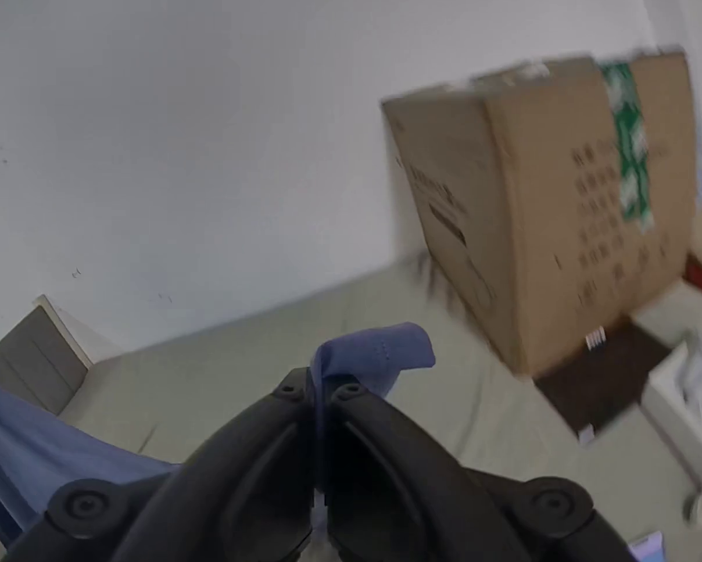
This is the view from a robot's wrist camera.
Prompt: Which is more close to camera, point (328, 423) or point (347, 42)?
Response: point (328, 423)

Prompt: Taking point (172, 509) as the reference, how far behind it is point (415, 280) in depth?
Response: 93 centimetres

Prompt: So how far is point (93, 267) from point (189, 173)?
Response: 57 centimetres

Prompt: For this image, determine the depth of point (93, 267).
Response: 99 centimetres

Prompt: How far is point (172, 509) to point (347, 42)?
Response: 102 centimetres

